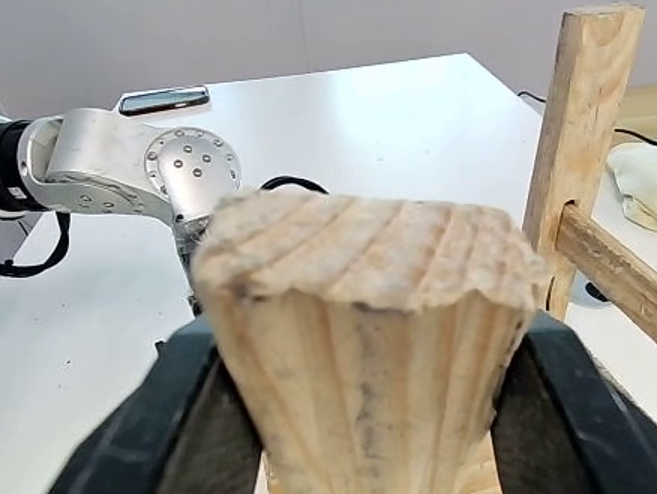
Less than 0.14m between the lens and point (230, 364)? Yes
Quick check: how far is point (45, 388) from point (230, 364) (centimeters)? 39.0cm
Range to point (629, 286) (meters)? 0.194m
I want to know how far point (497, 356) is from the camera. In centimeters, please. 6.7cm
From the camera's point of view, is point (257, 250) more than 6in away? No
